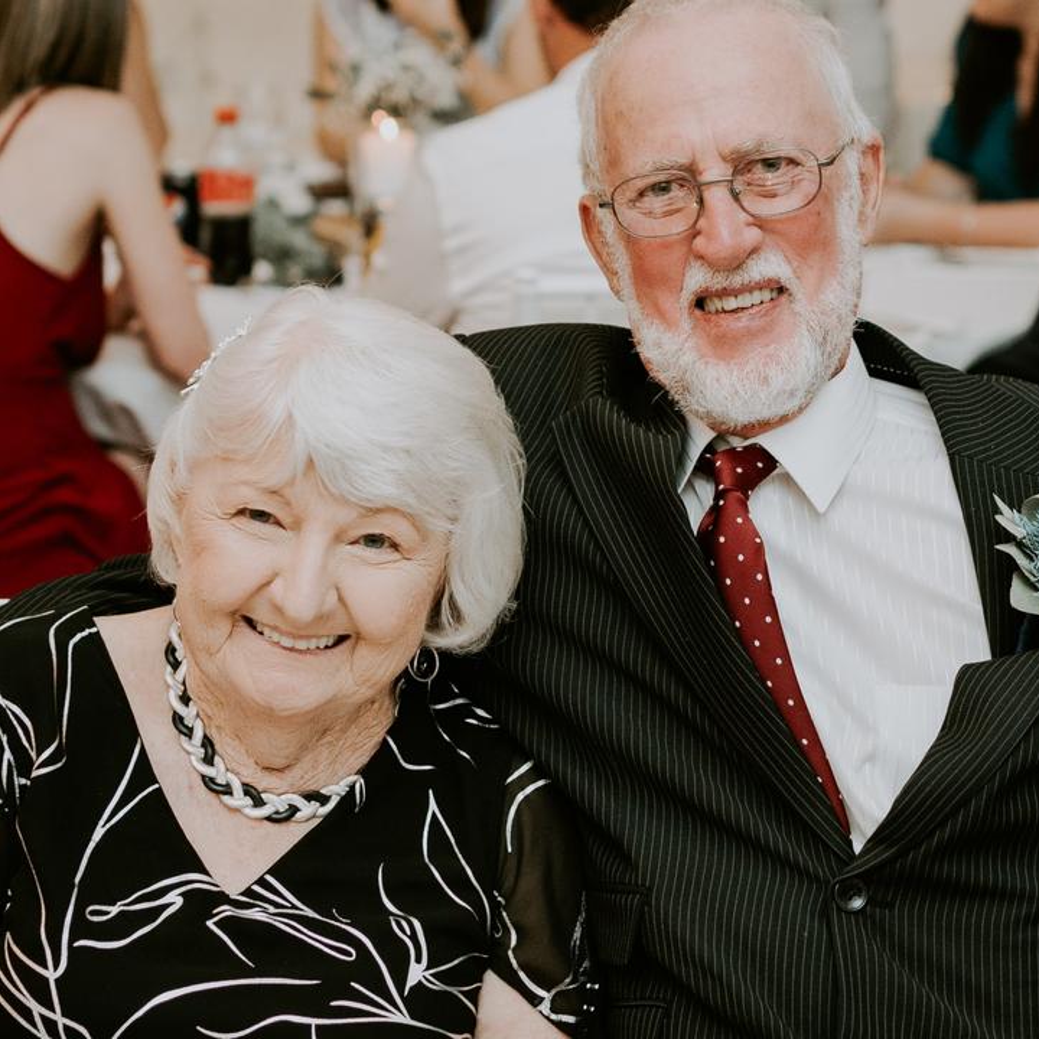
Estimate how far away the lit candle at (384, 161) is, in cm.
354.9
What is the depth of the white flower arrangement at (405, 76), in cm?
383.0
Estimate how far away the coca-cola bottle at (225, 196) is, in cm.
360.4
